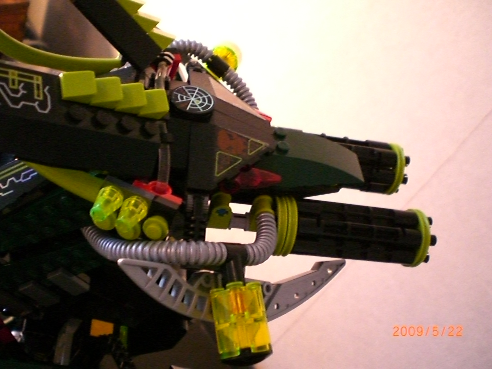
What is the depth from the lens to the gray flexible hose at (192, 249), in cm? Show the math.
Edge pixels: (91, 246), (276, 232)
Real span across the line of sight ≈ 6.3 cm
Span in the image = √((276 - 91)² + (246 - 232)²) = 186 px
Focal length ≈ 540 px
Distance from the camera = focal length × real span / span in the image = 540 × 6.3 / 186 = 18.3 cm
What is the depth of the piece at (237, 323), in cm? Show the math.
Edge pixels: (233, 281), (245, 364)
Real span across the line of sight ≈ 2.7 cm
Span in the image = √((245 - 233)² + (364 - 281)²) = 84 px
Distance from the camera = focal length × real span / span in the image = 540 × 2.7 / 84 = 17.4 cm
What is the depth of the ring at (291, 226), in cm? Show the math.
Edge pixels: (291, 196), (290, 252)
Real span across the line of sight ≈ 2.3 cm
Span in the image = √((291 - 290)² + (252 - 196)²) = 56 px
Distance from the camera = focal length × real span / span in the image = 540 × 2.3 / 56 = 22.2 cm
